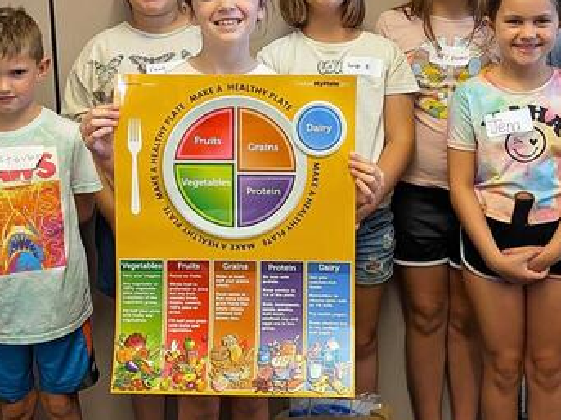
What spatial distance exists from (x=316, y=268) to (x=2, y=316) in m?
0.84

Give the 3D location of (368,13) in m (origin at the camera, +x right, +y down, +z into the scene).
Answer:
(0.26, -0.58, 2.52)

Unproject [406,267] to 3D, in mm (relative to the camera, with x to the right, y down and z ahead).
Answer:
(361, 163, 2463)

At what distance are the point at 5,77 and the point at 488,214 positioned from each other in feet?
4.07

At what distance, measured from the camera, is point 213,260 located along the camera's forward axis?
1.89 meters

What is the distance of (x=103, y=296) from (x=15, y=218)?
22.8 inches

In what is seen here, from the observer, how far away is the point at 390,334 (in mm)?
2710

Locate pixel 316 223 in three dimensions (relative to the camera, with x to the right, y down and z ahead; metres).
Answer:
(0.08, 0.03, 1.86)

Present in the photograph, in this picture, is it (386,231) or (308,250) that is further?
(386,231)

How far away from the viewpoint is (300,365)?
1.87 meters

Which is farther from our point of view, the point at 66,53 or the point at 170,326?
the point at 66,53

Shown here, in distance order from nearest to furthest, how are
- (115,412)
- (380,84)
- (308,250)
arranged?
(308,250) → (380,84) → (115,412)

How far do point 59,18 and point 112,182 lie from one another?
2.00ft

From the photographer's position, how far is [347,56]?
2.25 metres

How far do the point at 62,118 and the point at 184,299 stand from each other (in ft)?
2.06

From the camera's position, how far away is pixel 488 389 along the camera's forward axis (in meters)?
2.33

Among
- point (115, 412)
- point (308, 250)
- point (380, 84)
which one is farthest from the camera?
point (115, 412)

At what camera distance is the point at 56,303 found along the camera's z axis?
218 centimetres

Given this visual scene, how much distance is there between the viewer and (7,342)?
7.19ft

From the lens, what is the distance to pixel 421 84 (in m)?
2.33

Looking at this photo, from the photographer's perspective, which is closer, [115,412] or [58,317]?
[58,317]

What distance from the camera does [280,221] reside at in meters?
1.86

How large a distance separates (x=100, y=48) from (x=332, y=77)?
2.78ft
